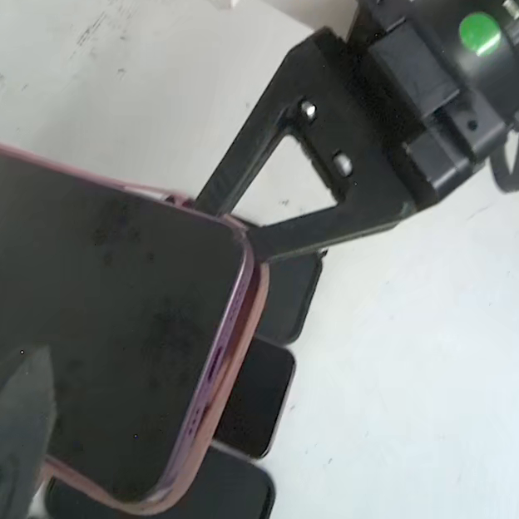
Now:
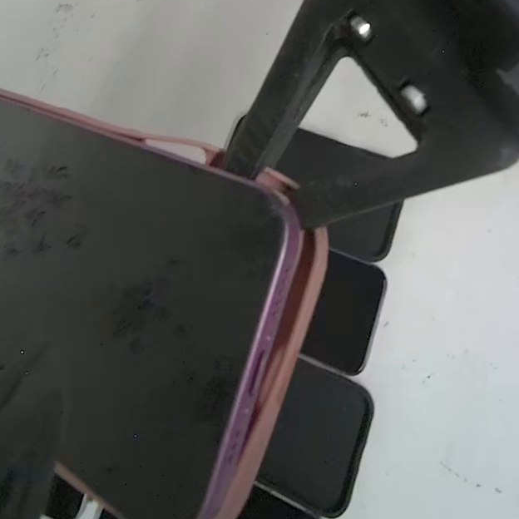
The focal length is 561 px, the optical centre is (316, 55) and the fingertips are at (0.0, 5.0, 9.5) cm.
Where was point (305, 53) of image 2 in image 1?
[265, 125]
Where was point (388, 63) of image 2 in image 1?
[325, 138]
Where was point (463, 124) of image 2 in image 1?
[377, 184]
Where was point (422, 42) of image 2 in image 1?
[351, 123]
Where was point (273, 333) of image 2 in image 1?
[228, 335]
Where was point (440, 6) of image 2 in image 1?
[365, 99]
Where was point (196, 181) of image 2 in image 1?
[172, 218]
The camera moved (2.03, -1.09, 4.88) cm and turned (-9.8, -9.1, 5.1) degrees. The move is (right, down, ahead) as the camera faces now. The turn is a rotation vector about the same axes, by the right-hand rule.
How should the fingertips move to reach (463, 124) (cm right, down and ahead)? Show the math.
Match in image 1: (377, 184)
Lens distortion: small, but non-square pixels can throw off triangulation
Depth: about 13.1 cm
Right of the camera = (x - centre x) * depth / focal length = (463 - 316) * 13.1 / 561 = 3.4 cm
Down from the camera = (y - centre y) * depth / focal length = (124 - 55) * 13.1 / 561 = 1.6 cm
Offset = (right, down, depth) - fingertips = (3.4, 1.6, 13.1) - (0.0, 5.0, 9.5) = (3.4, -3.4, 3.6) cm
Between the fingers? no
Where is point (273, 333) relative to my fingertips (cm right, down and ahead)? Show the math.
Match in image 1: (228, 335)
Lens distortion: small
Without the rotation = (228, 335) rotated by (9.8, 9.1, -5.1) degrees = (340, 224)
Parallax in y = 224 - 333 = -109 px
Pixels from centre = 224 - 55 = 169 px
Depth = (focal length * move down - pixels from centre * move ahead) / parallax = (561 * (-1.09) - 169 * 4.88) / (-109) = (-611.49 - 824.72) / (-109) = -1436.21 / (-109) = 13.2 cm
Right of the camera: about -1.0 cm
Down from the camera: about 6.1 cm
Offset = (right, down, depth) - fingertips = (-1.0, 6.1, 13.2) - (0.0, 5.0, 9.5) = (-1.0, 1.1, 3.7) cm
Between the fingers? no
